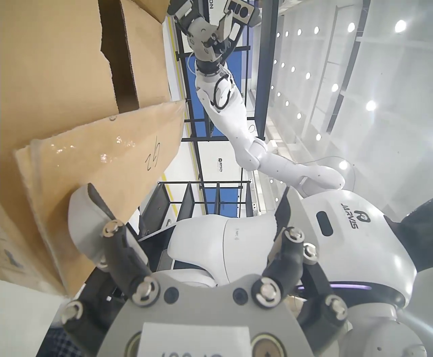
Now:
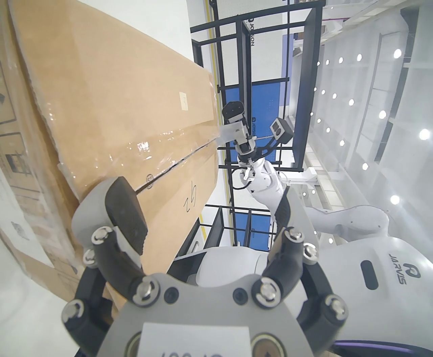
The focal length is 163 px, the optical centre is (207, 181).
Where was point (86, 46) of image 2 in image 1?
out of view
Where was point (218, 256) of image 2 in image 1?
[188, 226]
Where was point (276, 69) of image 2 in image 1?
hidden
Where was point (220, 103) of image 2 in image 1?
[181, 74]
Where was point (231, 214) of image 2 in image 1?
[200, 190]
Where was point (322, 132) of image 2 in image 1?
[281, 106]
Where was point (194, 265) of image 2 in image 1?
[166, 239]
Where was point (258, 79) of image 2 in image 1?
hidden
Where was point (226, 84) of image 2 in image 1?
[185, 51]
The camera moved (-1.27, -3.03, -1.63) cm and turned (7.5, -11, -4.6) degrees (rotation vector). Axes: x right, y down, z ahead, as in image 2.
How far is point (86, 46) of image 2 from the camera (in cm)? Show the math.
Match in image 1: out of view, so can't triangulate
Estimated depth ~ 8.4 cm
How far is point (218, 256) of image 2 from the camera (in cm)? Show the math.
Match in image 1: (188, 226)
Lens distortion: small
Without the rotation = (188, 226) rotated by (-7.5, 11, 4.6) degrees = (215, 249)
Disparity in y = 249 - 256 = -7 px, too small to triangulate
Estimated depth ~ 55.7 cm
